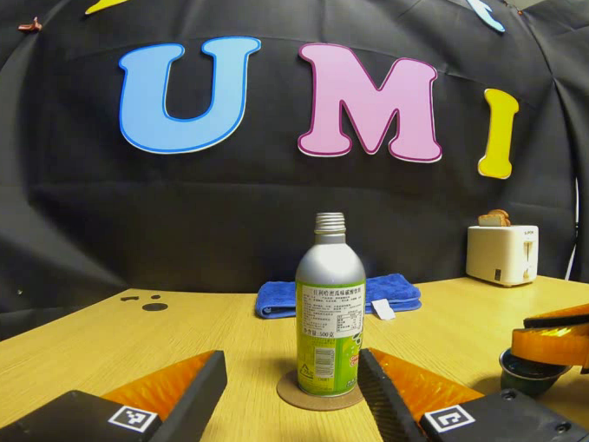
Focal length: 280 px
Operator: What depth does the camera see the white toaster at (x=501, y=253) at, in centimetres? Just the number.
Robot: 50.2
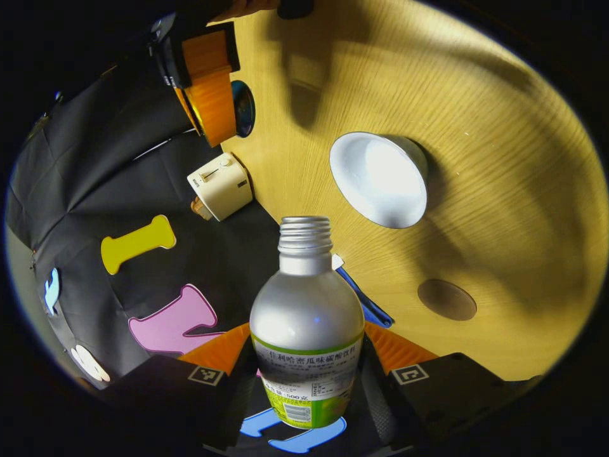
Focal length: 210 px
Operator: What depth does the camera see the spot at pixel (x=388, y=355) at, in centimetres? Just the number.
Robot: 7.7
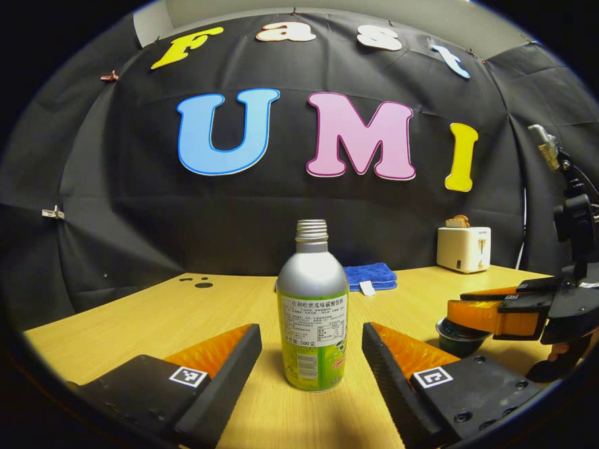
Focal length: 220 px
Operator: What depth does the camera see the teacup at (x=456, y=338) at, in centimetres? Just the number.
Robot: 14.9
